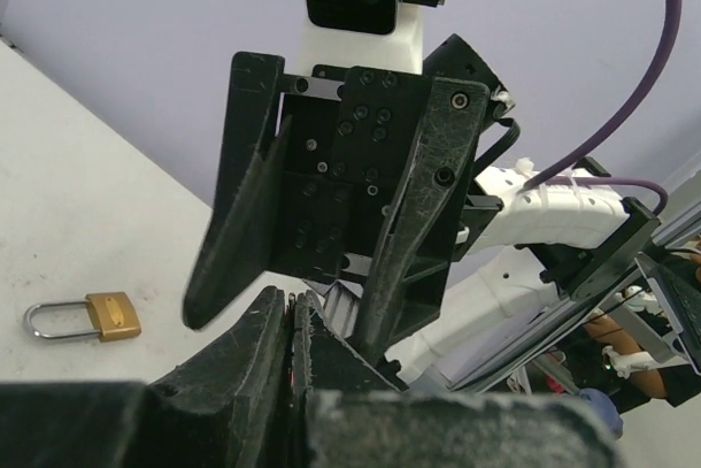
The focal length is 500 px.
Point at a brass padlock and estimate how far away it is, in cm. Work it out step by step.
Pixel: (109, 307)
Endpoints: (23, 316), (137, 316)
Apparent size = 137 - 23 = 114 px
Physical size ~ 11.2 cm
Distance = focal length * physical size / apparent size = 500 * 11.2 / 114 = 49.1 cm
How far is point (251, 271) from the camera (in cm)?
21.1
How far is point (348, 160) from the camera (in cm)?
22.5
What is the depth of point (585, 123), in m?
0.753
